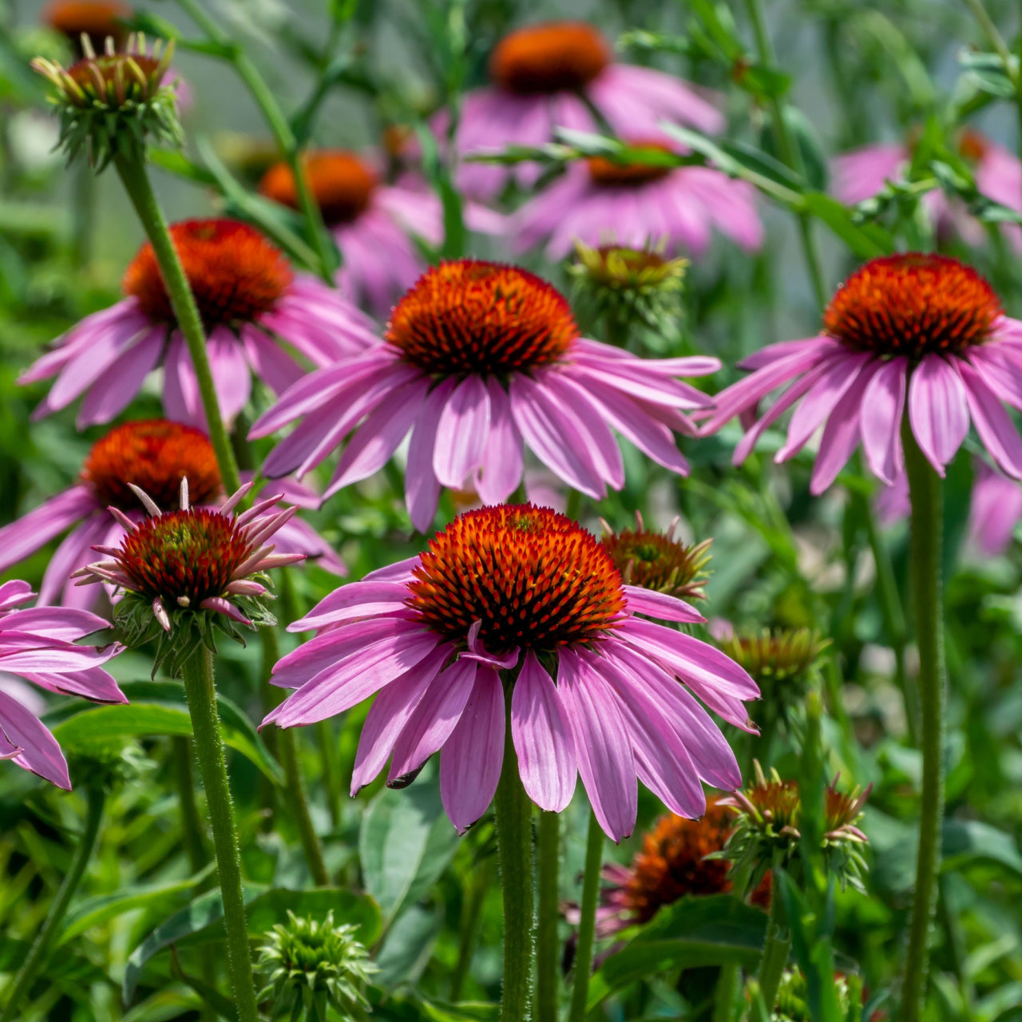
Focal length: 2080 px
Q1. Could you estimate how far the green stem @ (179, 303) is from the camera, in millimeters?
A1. 441 millimeters

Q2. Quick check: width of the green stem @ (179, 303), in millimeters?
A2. 5 millimeters

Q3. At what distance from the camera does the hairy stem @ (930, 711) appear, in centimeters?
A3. 42.5 centimeters

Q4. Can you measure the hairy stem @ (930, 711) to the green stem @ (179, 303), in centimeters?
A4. 17.8 centimeters

